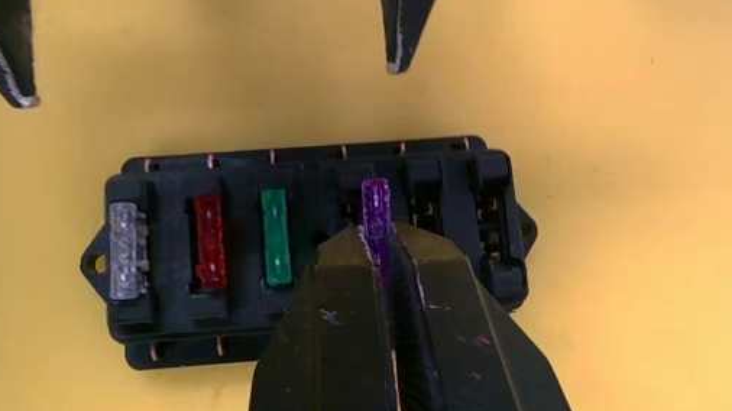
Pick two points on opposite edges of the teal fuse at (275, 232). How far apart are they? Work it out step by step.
True size ≈ 2.0 cm
Edge pixels: (273, 188), (279, 285)
Size in pixels = √((279 - 273)² + (285 - 188)²) = 97 px
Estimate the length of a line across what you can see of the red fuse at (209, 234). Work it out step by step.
True size ≈ 1.9 cm
Edge pixels: (209, 194), (211, 290)
Size in pixels = √((211 - 209)² + (290 - 194)²) = 96 px
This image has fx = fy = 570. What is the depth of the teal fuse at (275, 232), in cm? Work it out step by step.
Distance from the camera = focal length × true size / size in pixels = 570 × 2.0 / 97 = 11.8 cm
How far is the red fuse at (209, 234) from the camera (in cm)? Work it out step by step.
Distance from the camera = focal length × true size / size in pixels = 570 × 1.9 / 96 = 11.3 cm
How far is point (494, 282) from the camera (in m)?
0.121
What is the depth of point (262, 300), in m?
0.117
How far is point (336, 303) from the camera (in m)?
0.072
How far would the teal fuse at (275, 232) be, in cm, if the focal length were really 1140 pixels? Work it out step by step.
Distance from the camera = focal length × true size / size in pixels = 1140 × 2.0 / 97 = 23.5 cm
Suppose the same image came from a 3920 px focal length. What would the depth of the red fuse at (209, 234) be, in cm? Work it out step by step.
Distance from the camera = focal length × true size / size in pixels = 3920 × 1.9 / 96 = 77.6 cm
